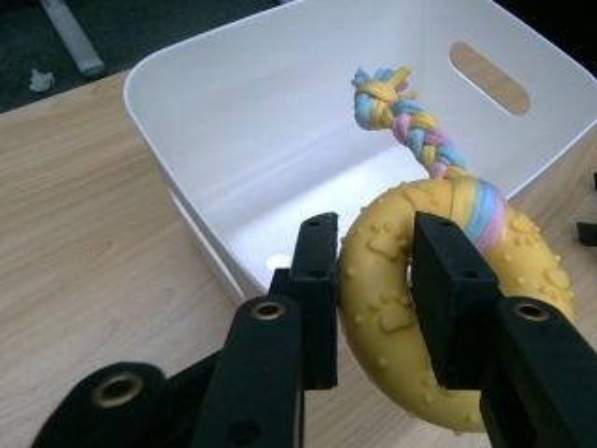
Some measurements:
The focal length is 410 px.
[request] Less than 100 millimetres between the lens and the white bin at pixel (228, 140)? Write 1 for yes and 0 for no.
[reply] 0
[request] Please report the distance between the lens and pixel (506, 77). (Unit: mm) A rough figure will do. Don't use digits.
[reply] Four hundred seventy millimetres.
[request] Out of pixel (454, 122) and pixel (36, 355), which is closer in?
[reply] Pixel (36, 355).
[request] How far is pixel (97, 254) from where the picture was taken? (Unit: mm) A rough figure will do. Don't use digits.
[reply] Three hundred thirty-one millimetres.
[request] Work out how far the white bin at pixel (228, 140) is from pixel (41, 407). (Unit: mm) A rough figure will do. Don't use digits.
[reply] Two hundred seventeen millimetres.
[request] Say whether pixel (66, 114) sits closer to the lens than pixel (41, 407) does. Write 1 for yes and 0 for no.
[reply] 0
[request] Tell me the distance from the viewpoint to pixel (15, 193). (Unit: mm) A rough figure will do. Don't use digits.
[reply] Three hundred fifty-five millimetres.
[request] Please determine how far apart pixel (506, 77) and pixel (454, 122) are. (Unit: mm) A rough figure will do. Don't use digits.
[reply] One hundred seventy-six millimetres.
